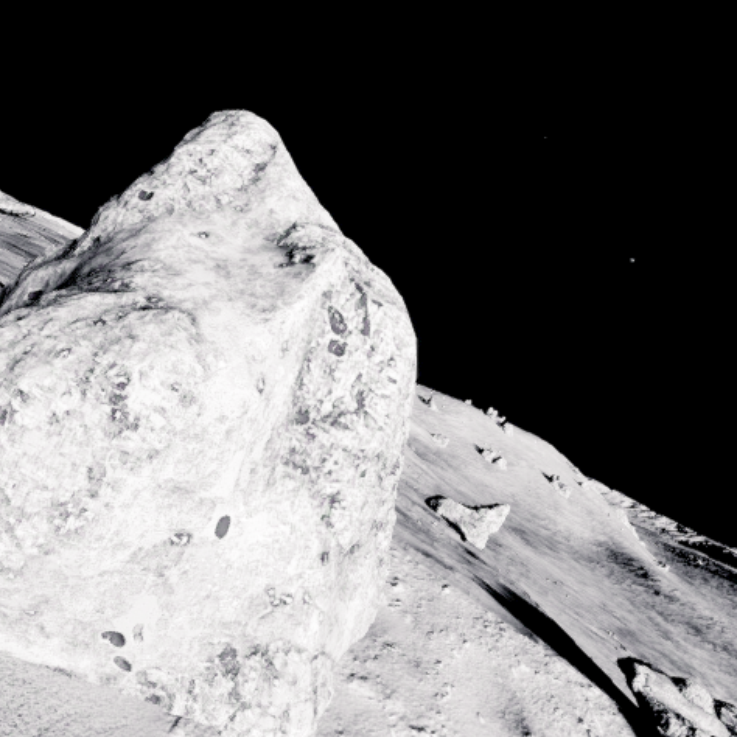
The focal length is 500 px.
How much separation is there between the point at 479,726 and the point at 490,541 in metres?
33.8

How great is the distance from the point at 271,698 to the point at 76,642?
0.82 m

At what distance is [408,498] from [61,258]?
279 inches

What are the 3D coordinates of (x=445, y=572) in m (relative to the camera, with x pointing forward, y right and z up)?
(4.66, 0.70, -1.93)

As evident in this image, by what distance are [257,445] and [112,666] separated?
3.42ft

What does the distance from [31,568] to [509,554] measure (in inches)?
1452

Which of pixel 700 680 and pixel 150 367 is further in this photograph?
pixel 700 680

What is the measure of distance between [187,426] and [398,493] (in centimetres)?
716

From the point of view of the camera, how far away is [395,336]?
2.50 meters

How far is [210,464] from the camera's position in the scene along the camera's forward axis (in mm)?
1734

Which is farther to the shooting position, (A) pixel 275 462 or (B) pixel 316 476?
(B) pixel 316 476

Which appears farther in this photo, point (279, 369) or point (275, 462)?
point (275, 462)

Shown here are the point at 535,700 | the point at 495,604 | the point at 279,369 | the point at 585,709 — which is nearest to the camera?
the point at 279,369

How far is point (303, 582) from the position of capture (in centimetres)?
218

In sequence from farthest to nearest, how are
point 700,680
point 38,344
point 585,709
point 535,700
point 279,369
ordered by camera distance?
point 700,680 → point 585,709 → point 535,700 → point 279,369 → point 38,344

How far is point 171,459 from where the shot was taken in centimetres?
159

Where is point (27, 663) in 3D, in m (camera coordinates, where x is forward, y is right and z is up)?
(1.74, -1.33, -1.15)

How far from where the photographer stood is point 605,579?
75.5 meters

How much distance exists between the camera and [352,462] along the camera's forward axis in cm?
231

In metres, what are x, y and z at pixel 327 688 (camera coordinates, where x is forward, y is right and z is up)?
(2.32, -0.20, -1.55)

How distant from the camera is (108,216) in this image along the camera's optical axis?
2.68m

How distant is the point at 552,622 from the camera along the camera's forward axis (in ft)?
21.2

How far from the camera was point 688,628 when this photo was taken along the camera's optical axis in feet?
236
